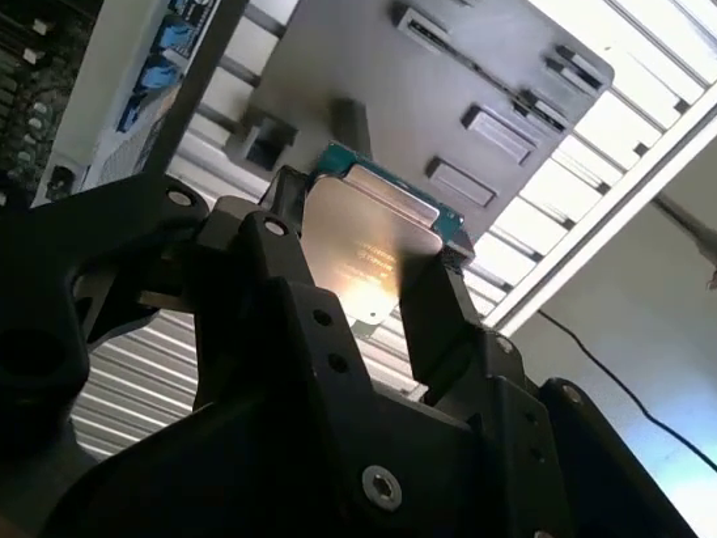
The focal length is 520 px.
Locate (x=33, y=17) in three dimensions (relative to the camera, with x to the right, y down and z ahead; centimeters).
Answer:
(-20.8, -16.0, 31.8)

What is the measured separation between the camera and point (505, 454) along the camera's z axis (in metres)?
0.080

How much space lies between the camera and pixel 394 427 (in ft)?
0.266

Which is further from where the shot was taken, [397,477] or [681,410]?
[681,410]

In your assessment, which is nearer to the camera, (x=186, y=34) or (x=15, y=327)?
(x=15, y=327)

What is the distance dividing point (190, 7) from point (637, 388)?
6.238ft

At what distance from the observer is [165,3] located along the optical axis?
20.0 cm

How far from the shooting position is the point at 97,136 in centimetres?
21.5

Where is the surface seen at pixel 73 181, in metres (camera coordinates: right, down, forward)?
(-0.127, -0.039, 0.226)

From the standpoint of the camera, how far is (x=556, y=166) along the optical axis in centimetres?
41.7

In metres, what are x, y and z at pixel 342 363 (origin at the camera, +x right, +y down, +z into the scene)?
(-0.003, 0.014, 0.080)

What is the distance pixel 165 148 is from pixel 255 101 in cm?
7.5

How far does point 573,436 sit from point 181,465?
0.256 ft

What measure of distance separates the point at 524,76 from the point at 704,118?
6.16 inches

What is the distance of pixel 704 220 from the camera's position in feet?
4.709

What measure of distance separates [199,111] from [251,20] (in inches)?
3.04

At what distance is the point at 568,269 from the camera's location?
469 millimetres

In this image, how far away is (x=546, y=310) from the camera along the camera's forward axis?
1.584 metres

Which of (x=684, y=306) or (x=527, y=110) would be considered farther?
(x=684, y=306)

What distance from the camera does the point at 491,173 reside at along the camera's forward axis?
40.8 cm

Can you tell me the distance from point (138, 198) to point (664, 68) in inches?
16.13

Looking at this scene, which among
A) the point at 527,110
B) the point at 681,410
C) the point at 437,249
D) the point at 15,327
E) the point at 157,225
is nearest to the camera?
the point at 15,327

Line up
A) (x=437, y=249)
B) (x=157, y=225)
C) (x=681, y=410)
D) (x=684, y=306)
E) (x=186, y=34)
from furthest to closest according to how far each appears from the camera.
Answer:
1. (x=681, y=410)
2. (x=684, y=306)
3. (x=186, y=34)
4. (x=437, y=249)
5. (x=157, y=225)
